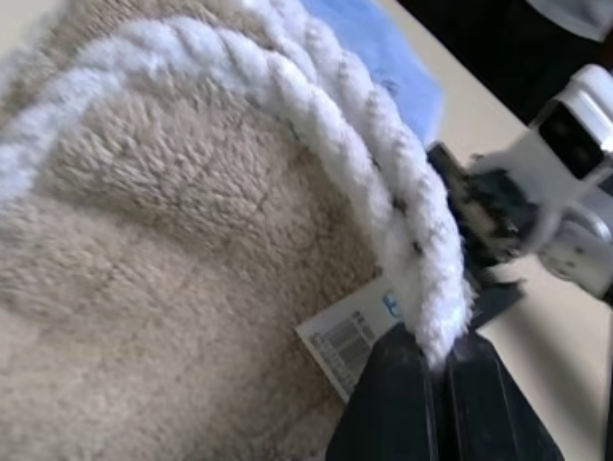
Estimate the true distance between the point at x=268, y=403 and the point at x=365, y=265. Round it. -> approx. 5 cm
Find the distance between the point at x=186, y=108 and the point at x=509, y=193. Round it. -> approx. 24 cm
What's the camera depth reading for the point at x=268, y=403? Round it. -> approx. 17 cm
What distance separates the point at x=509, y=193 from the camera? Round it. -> approx. 35 cm
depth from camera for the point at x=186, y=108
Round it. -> approx. 16 cm
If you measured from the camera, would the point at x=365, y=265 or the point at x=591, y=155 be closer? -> the point at x=365, y=265
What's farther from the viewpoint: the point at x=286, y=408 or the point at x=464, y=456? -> the point at x=286, y=408
